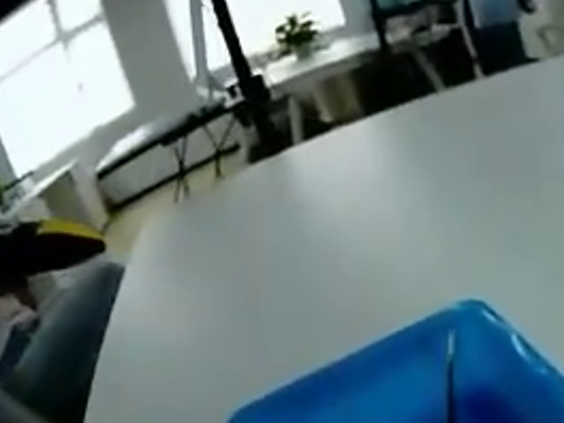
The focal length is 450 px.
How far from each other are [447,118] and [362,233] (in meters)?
0.299

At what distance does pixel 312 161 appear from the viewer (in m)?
0.641

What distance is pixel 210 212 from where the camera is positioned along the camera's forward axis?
62.3 cm

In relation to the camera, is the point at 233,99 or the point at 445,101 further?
the point at 233,99

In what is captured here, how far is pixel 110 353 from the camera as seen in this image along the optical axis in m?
0.390

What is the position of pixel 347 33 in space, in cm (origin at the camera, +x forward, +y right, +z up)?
(408.5, 53.4, 170.8)

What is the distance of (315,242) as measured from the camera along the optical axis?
1.347 feet

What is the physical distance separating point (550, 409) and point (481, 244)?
18.6 cm

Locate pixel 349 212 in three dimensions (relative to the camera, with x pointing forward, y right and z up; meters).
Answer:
(0.438, 0.066, -0.001)

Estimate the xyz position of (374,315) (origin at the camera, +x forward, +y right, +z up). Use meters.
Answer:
(0.283, 0.059, -0.067)

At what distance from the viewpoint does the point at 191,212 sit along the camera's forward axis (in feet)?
2.167

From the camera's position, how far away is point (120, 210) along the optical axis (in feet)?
14.291

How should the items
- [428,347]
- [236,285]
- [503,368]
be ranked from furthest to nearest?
1. [236,285]
2. [428,347]
3. [503,368]

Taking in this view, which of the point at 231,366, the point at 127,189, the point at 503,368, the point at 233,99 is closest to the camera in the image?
the point at 503,368

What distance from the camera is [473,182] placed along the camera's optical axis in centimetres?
39.1

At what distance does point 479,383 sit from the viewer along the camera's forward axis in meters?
0.178

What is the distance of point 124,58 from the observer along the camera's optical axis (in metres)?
4.018

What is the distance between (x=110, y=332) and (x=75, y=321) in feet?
1.723

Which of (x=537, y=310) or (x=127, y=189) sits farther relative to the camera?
(x=127, y=189)

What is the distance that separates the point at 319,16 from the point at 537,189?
161.50 inches

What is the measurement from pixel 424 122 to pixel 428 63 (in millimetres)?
1598

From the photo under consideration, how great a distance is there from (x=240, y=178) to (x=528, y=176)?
1.504ft

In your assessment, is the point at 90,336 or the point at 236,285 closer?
the point at 236,285
